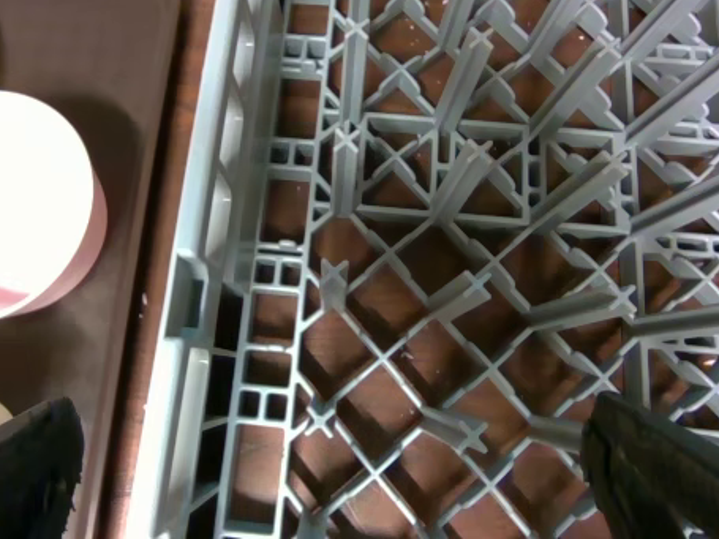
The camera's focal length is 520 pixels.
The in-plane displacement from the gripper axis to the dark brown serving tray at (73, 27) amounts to 160 millimetres to the left and 67 millimetres up.
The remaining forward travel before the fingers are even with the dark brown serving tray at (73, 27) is 279 millimetres.
